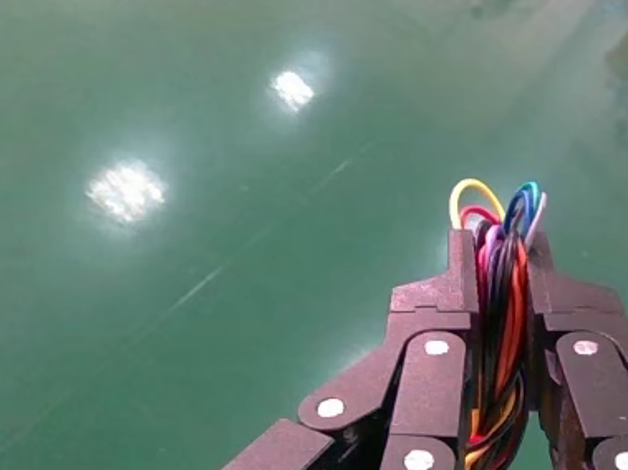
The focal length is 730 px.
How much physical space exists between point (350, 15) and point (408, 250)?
3.382ft

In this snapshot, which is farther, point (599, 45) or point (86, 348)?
point (599, 45)

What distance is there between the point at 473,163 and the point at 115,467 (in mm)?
1418

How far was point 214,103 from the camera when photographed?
190.3 cm

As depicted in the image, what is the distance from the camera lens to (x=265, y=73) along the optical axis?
207.4 cm

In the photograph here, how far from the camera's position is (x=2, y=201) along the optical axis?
1.482m

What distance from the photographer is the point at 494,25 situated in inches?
117.07

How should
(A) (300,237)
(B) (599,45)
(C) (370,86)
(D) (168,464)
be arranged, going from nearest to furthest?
(D) (168,464), (A) (300,237), (C) (370,86), (B) (599,45)

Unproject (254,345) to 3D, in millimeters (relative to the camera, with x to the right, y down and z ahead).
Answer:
(-112, 220, 1483)

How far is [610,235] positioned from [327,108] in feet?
3.415

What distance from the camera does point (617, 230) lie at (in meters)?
2.343

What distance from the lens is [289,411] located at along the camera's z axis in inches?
55.74

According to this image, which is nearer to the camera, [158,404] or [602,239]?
[158,404]

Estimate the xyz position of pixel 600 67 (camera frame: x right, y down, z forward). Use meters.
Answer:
(1.335, -0.792, 3.214)

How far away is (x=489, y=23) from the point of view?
2950 millimetres

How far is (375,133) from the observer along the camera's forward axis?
2.113 m

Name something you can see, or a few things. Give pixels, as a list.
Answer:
- coloured wires (499, 318)

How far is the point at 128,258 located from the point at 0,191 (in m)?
0.260
